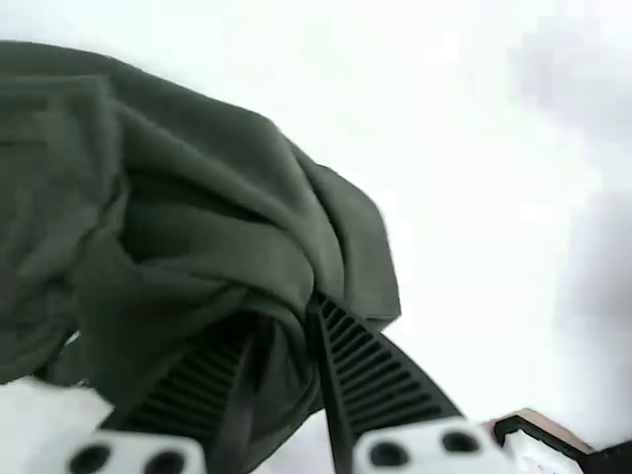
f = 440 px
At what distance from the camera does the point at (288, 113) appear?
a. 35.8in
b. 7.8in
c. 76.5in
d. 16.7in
b
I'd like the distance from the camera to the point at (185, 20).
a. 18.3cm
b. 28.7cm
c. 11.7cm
a
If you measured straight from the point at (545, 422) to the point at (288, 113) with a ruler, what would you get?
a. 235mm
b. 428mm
a
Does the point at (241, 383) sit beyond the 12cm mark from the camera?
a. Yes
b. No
b
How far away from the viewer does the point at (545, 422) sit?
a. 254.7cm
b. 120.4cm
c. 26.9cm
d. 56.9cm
c
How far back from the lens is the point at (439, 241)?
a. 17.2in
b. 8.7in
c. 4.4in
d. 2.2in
b
